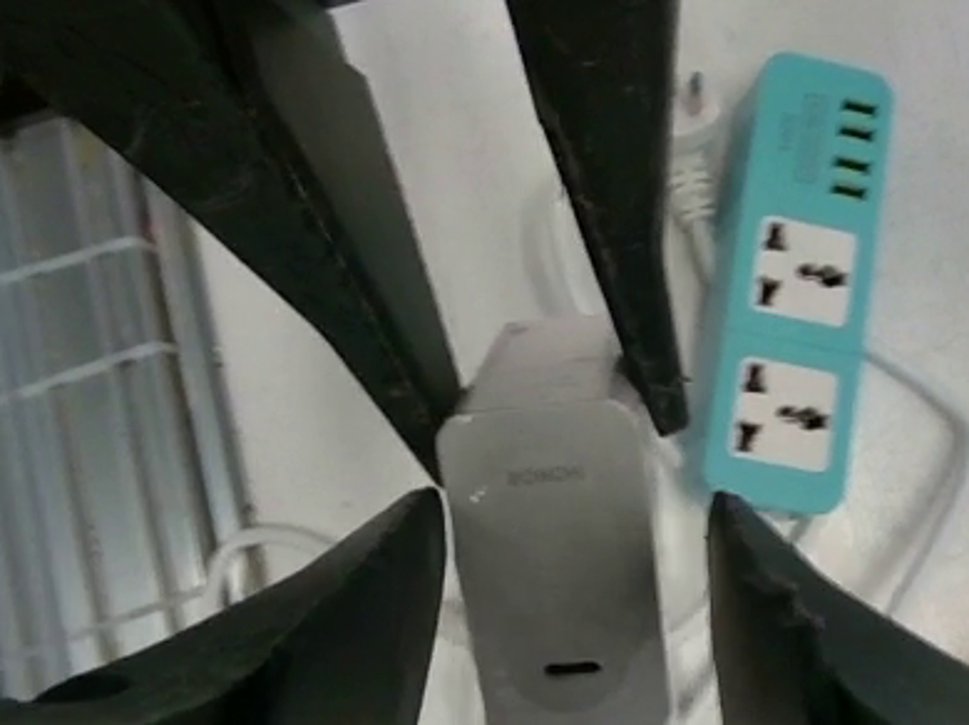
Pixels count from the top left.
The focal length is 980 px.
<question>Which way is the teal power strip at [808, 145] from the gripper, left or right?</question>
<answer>I'd say right.</answer>
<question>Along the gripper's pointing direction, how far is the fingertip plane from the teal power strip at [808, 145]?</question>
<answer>Around 20.2 cm forward.</answer>
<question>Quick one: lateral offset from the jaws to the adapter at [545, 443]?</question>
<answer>Best guess: 0.3 cm left.</answer>
